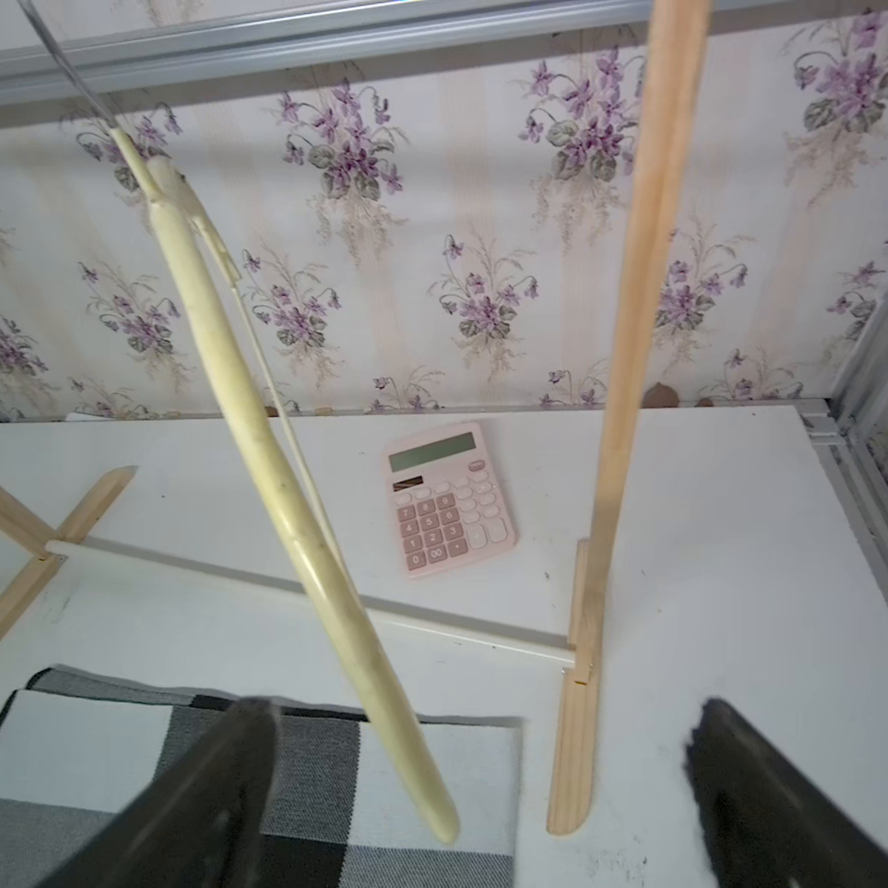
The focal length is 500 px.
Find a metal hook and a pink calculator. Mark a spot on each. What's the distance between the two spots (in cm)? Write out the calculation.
Metal hook: pixel (88, 90), depth: about 37.6 cm
Pink calculator: pixel (448, 504), depth: about 53.1 cm
Difference in the image plane: about 40.8 cm
Depth difference = 53.1 - 37.6 = 15.5 cm
Total distance = sqrt(difference in the image plane^2 + depth difference^2) = sqrt(40.8^2 + 15.5^2) = 43.6 cm
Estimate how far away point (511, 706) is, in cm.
41.9
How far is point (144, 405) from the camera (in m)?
0.736
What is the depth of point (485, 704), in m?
0.422
